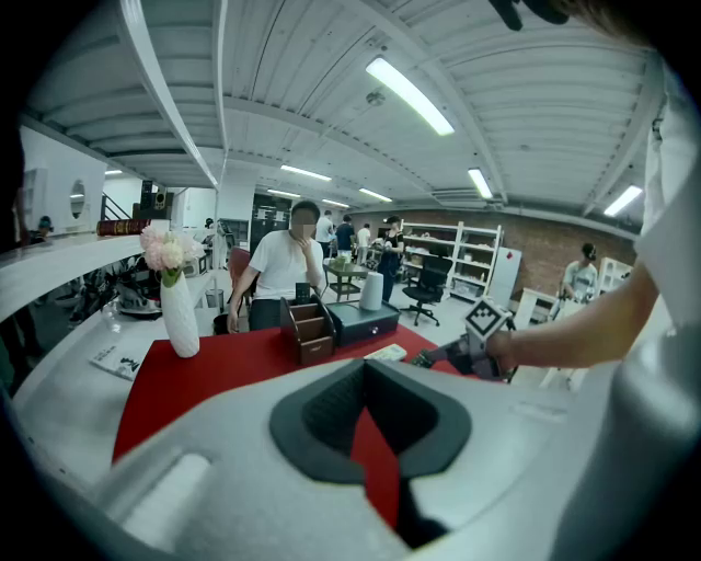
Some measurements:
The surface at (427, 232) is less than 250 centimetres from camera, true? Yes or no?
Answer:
No.
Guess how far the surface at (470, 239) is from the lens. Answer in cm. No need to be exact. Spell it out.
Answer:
Three hundred eighty-four centimetres.
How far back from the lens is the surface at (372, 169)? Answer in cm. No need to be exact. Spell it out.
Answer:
Three hundred fifty-four centimetres.
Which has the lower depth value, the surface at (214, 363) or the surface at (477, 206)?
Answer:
The surface at (214, 363).
